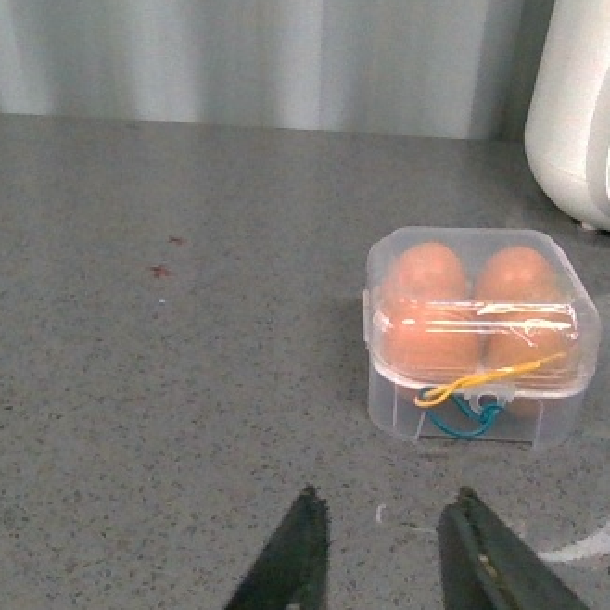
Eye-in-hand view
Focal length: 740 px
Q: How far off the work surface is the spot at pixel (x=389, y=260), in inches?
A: approximately 2.3 inches
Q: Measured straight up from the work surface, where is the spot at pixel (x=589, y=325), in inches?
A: approximately 2.3 inches
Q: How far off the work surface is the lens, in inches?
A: approximately 8.3 inches
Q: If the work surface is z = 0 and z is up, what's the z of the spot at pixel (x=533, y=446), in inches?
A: approximately 0.0 inches
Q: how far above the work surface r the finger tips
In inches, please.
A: approximately 5.4 inches
